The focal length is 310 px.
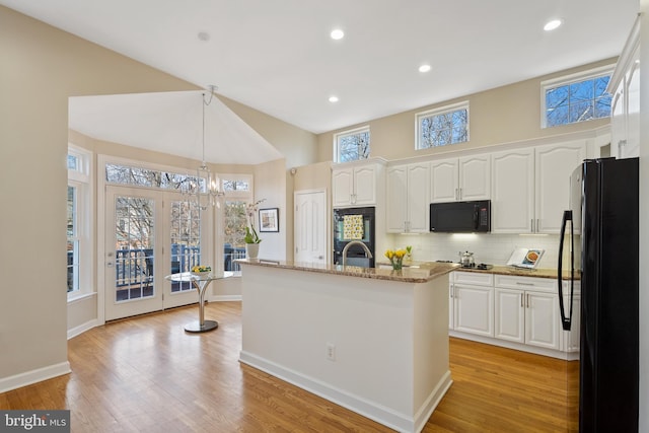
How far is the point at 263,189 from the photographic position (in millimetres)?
5883

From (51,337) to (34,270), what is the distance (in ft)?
2.16

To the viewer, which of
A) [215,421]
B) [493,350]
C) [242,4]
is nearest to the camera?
[215,421]

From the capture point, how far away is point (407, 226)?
462cm

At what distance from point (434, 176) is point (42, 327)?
186 inches

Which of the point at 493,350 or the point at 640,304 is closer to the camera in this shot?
the point at 640,304

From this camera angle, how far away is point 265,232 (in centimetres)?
582

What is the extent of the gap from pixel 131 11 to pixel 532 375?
16.1ft

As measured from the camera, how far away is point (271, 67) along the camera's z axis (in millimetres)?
3641

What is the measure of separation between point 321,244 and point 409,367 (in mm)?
3237

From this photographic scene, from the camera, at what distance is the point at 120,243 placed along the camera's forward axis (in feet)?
15.5

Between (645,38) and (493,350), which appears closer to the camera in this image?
(645,38)

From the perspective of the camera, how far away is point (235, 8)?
8.66 feet

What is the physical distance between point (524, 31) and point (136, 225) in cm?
567

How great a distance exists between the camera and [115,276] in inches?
183

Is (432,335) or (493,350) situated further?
(493,350)

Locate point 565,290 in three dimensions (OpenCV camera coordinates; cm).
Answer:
(247, 76, 314)

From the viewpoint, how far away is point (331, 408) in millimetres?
2342

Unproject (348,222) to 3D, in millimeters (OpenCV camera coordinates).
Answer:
(383, 98, 4918)

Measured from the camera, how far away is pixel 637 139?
1886 millimetres

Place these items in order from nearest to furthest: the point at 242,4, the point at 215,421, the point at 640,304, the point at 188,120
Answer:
the point at 640,304 → the point at 215,421 → the point at 242,4 → the point at 188,120

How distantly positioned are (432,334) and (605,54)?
3.68 meters

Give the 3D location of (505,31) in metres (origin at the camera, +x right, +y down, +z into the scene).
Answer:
(1.75, -1.78, 2.96)
